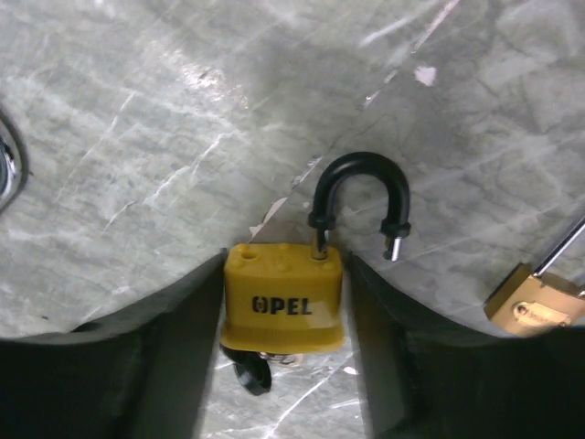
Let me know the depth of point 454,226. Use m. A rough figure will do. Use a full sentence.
Along the camera's viewing axis, point 454,226 is 0.14 metres out.

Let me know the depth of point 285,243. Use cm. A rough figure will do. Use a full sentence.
The distance from the camera to point 285,243 is 15 centimetres.

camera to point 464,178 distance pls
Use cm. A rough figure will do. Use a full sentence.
In this image, the depth of point 464,178 is roughly 13 centimetres.

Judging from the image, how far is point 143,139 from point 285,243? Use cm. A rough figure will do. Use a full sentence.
A string stretched from point 143,139 to point 285,243 would measure 7 centimetres.

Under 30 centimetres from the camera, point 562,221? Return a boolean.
true

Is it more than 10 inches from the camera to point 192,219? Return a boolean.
false

